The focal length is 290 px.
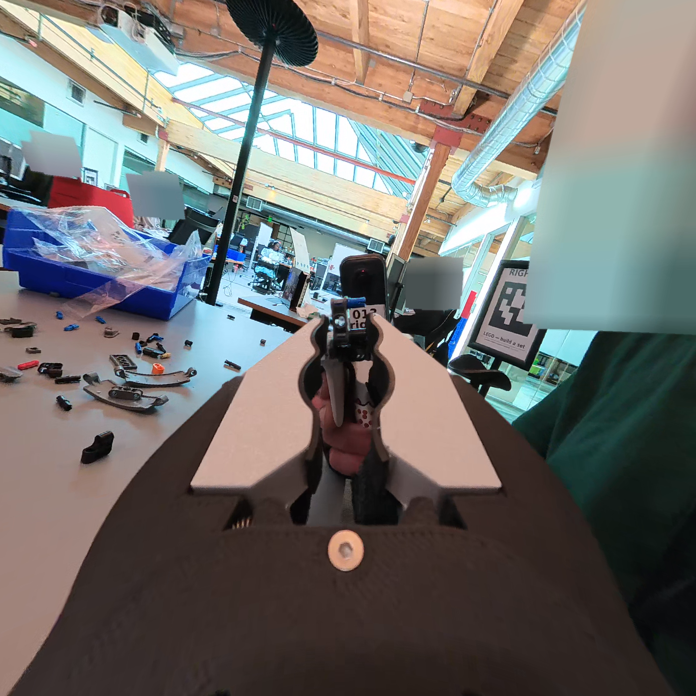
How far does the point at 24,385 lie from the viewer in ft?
0.76

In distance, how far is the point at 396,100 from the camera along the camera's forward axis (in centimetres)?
361.1

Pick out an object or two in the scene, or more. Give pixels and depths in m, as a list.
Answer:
- blue pin (356, 301): 0.138 m
- grey table (75, 508): 0.158 m
- blue bin (113, 290): 0.411 m

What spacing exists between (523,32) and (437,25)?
2.579ft

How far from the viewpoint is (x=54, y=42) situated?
433.2 centimetres

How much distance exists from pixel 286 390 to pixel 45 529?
16.2 centimetres

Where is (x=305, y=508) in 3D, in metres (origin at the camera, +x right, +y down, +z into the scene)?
(-0.030, 0.114, 0.208)

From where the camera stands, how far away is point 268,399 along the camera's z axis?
8.5cm

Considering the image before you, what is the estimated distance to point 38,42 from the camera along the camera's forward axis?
4578 mm

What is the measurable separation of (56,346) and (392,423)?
38.6 cm

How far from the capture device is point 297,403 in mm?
84

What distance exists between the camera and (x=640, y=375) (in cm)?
24.1

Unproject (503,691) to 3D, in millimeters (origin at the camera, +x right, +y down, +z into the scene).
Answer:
(19, 43, 36)

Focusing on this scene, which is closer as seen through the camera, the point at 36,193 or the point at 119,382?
the point at 119,382

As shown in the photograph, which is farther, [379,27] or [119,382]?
[379,27]

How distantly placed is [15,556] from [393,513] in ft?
0.63

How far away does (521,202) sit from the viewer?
3.86 metres

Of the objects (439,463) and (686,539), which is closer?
(439,463)
